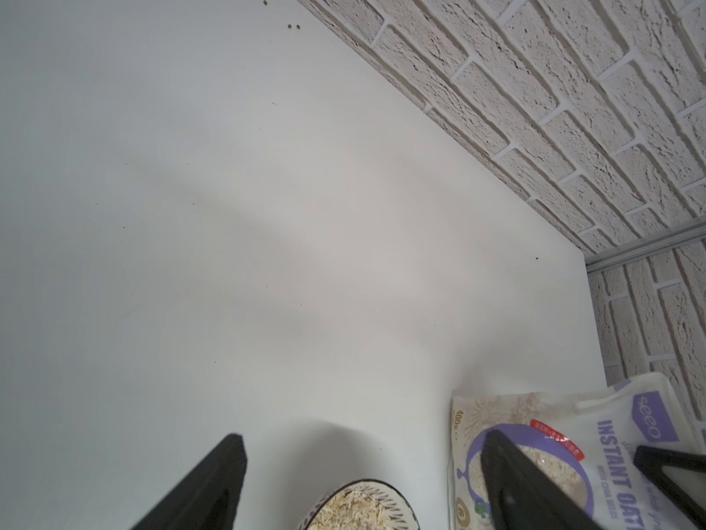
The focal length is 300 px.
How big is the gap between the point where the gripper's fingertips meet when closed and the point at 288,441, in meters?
0.19

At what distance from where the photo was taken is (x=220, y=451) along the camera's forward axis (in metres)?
0.08

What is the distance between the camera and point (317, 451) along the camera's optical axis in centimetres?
25.9

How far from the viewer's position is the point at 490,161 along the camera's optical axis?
1.923 ft

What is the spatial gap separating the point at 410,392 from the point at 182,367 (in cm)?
22.5

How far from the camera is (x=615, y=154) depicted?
20.55 inches

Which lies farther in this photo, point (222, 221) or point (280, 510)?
point (222, 221)

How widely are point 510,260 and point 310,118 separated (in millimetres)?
402

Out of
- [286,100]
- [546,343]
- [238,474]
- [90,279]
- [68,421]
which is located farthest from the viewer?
[546,343]

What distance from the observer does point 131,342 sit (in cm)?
22.3

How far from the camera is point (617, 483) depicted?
21.9cm

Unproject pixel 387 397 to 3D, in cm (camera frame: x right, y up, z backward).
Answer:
(3.7, -13.1, -31.0)

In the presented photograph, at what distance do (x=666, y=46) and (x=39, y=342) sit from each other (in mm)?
745

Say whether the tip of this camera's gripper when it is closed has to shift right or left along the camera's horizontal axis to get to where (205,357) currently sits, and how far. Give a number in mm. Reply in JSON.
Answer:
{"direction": "left", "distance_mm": 122}

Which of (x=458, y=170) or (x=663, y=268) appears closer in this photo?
(x=458, y=170)

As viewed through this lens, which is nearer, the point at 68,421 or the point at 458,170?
the point at 68,421

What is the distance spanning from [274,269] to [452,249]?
0.27 m

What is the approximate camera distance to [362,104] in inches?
17.81

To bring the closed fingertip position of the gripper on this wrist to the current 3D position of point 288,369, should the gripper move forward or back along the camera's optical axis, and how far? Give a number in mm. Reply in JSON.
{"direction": "forward", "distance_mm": 176}

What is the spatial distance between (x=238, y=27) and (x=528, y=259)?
0.58 meters

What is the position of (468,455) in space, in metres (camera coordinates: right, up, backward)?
(0.121, -0.185, -0.298)

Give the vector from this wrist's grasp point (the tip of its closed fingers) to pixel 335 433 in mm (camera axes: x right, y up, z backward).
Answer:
(-21, -93, -178)

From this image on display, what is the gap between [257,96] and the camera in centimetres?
35.6

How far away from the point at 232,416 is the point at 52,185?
0.21m

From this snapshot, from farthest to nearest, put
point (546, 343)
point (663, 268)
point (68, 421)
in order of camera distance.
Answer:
point (663, 268)
point (546, 343)
point (68, 421)

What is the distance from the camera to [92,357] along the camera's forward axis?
21.0 cm

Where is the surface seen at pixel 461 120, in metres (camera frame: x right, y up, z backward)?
(0.201, 0.248, -0.540)
